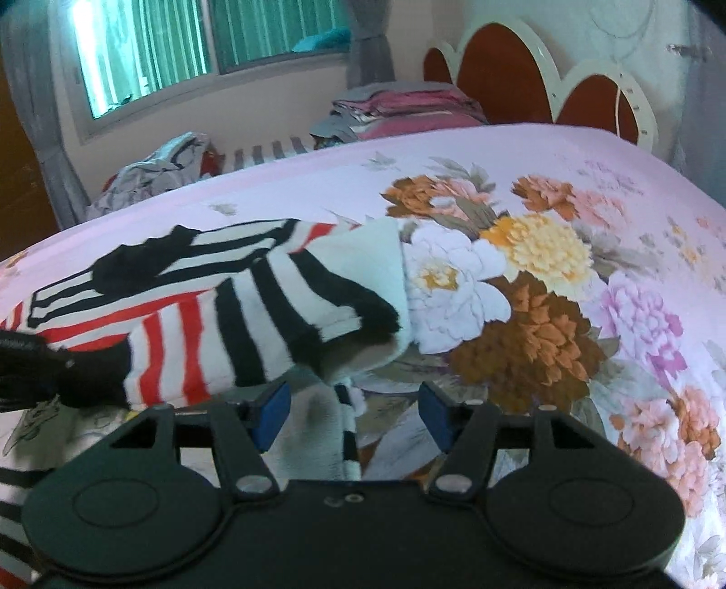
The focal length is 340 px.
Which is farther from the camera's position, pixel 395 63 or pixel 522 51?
pixel 395 63

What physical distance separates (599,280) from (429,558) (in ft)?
0.97

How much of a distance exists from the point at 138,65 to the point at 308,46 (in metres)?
1.00

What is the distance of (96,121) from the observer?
122.3 cm

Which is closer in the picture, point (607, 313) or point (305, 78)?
point (607, 313)

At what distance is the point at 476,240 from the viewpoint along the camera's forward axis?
0.986ft

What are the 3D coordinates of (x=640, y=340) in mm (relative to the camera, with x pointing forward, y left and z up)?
(194, -220, -24)

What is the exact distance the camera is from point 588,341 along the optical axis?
0.20m

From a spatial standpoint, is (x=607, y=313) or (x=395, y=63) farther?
(x=395, y=63)

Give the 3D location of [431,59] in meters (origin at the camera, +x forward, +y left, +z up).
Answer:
(1.403, -0.391, 1.326)

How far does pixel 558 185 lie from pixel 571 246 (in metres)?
0.14

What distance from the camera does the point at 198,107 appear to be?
1.39 m

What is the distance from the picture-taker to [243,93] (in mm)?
1427

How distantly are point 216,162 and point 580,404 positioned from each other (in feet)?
5.27

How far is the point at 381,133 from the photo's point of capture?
0.87 m

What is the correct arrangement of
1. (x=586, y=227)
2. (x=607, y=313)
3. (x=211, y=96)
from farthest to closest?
(x=211, y=96) → (x=586, y=227) → (x=607, y=313)

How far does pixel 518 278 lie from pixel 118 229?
539 mm

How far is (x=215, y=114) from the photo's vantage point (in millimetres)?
1446

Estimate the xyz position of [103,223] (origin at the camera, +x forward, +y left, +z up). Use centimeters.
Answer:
(44.8, 43.9, 14.9)

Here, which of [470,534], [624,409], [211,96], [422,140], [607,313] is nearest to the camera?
[470,534]

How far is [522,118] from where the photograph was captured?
986 millimetres

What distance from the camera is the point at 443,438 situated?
97 mm

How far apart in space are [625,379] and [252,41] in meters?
2.12
